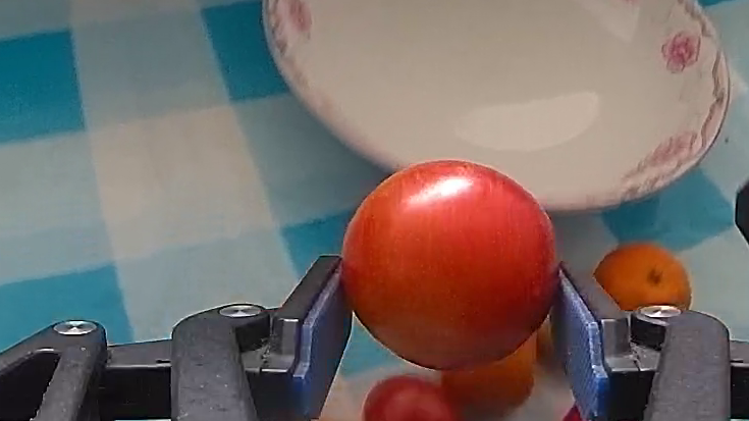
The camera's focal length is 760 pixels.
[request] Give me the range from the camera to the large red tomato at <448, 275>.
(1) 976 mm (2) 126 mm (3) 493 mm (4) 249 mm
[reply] (2)
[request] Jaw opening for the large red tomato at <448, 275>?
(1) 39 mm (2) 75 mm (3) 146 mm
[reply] (1)
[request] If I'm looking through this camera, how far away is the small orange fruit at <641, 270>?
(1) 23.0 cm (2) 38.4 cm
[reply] (1)
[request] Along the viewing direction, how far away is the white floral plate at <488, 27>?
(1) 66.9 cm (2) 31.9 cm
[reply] (2)
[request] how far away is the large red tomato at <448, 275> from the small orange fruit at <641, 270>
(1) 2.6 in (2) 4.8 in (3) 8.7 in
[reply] (2)
